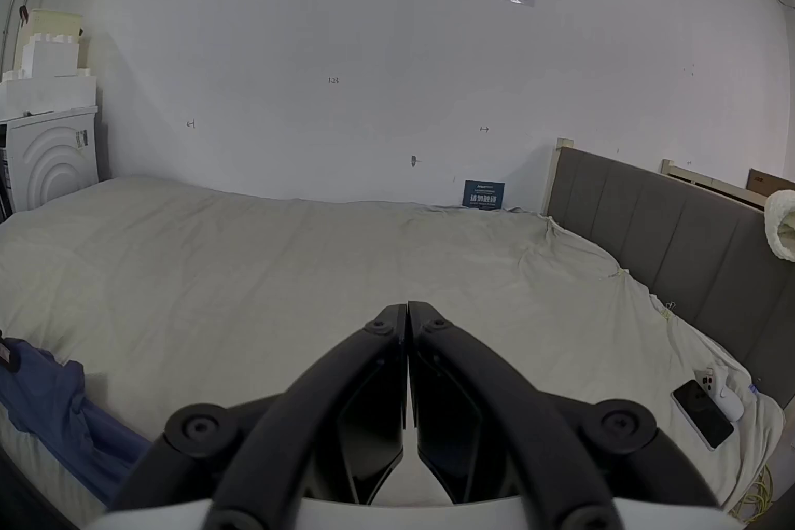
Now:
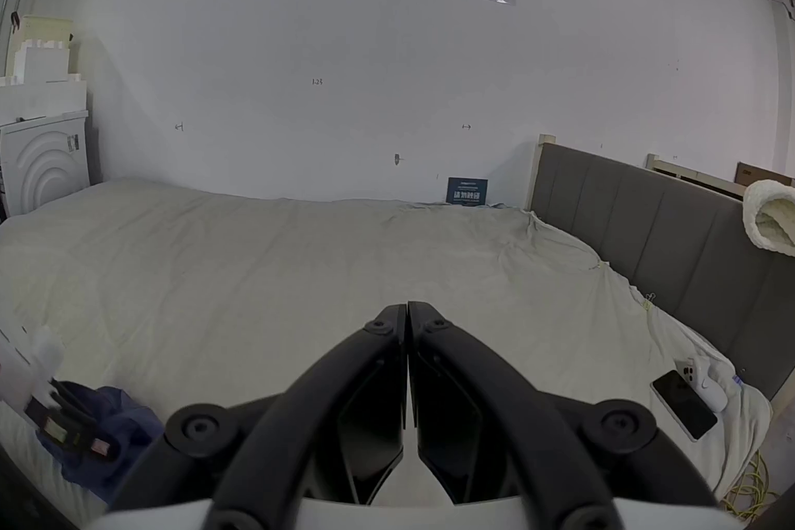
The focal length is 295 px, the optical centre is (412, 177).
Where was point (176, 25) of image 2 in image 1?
[189, 21]
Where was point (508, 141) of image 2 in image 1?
[526, 145]
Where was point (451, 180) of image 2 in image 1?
[468, 183]
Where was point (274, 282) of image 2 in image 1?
[290, 287]
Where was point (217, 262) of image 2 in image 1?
[230, 265]
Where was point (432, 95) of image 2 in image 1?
[450, 96]
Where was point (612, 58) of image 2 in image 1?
[629, 62]
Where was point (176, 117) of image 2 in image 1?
[188, 115]
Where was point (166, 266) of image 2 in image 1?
[176, 268]
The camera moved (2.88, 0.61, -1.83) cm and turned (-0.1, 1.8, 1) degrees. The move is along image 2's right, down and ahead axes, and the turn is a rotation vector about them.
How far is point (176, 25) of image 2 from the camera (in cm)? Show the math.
Match in image 1: (189, 21)
Lens distortion: too large to triangulate
Estimated depth ≈ 91.2 cm
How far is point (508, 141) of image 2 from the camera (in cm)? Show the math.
Match in image 1: (526, 145)
Lens distortion: small
Corrected for the turn = (526, 145) rotated by (0.1, -1.8, -1) degrees = (515, 143)
Shift in x = 515 - 508 = 7 px, too small to triangulate
Estimated depth ≈ 122.6 cm
